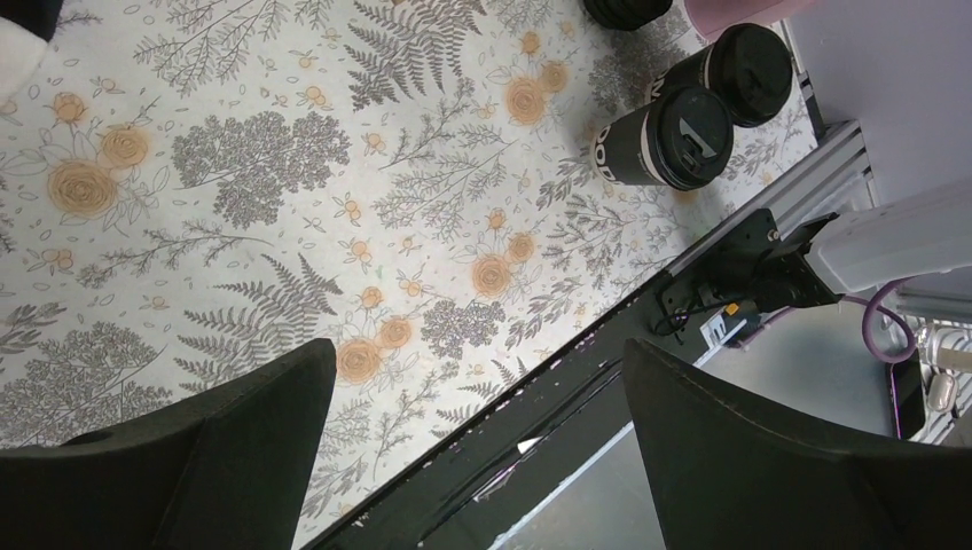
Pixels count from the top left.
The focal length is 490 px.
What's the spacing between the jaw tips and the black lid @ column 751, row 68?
41.8 cm
